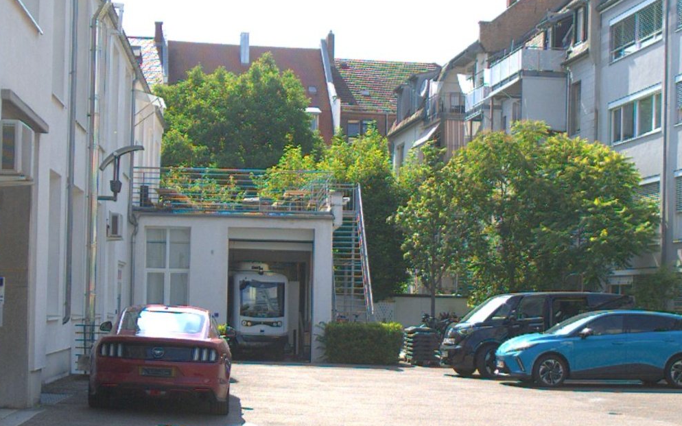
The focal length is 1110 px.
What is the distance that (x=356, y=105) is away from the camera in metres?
76.9

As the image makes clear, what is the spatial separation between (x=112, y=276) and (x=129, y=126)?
4.94 m

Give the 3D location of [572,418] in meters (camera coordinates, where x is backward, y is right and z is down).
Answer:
(-15.67, 3.24, 2.76)

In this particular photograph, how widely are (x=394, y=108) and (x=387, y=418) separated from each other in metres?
62.2

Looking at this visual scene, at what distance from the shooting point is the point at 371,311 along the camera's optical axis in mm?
35114

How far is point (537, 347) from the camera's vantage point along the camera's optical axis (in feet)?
73.7

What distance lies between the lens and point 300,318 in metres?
35.9

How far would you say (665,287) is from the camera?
3578cm

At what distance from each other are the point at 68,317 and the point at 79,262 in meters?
2.49

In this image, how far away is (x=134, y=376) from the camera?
13.9m

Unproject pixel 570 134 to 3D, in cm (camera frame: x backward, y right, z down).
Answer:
(-4671, 944, -304)

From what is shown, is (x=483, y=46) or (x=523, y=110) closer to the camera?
(x=523, y=110)

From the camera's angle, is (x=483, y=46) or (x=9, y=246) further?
(x=483, y=46)

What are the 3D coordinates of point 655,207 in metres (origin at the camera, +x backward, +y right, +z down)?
(-39.02, 10.79, -0.16)

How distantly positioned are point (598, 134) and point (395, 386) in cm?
2601

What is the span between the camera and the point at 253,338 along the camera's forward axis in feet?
106

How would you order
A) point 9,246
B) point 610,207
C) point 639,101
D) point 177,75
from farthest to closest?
1. point 177,75
2. point 639,101
3. point 610,207
4. point 9,246

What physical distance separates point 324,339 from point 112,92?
345 inches

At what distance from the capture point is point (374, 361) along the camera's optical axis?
29.4 metres

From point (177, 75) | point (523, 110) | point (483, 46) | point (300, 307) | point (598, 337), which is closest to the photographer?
point (598, 337)

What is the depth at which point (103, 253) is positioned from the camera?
2491 centimetres

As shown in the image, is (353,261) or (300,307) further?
(353,261)

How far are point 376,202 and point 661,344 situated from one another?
21.1 meters
